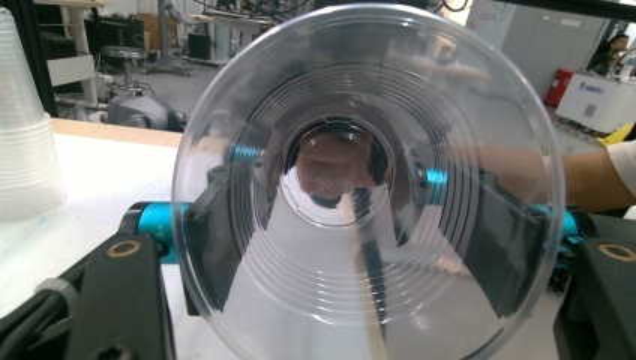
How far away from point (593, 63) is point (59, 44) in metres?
4.489

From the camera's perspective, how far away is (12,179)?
11.42 inches

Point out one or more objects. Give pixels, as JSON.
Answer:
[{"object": "cup", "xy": [368, 188]}]

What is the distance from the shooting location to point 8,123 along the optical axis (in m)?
0.274

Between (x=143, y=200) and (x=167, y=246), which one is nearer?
(x=167, y=246)

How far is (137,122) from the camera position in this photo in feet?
6.437

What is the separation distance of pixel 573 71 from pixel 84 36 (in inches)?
168.92

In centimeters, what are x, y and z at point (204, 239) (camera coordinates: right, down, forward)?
(-2.9, 1.5, 8.4)

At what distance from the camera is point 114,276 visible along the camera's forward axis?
0.197ft

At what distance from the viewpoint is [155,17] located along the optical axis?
3860 mm

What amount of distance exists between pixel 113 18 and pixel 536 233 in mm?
3830

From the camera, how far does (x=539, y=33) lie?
3.098 meters

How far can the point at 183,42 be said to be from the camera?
178.24 inches

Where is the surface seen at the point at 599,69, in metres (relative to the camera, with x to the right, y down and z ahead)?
(2.710, -1.065, 3.117)

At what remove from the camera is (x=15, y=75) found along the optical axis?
0.273 m

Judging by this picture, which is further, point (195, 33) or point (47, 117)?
point (195, 33)

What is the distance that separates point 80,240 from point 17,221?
2.71 inches

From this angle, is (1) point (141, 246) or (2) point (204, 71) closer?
(1) point (141, 246)
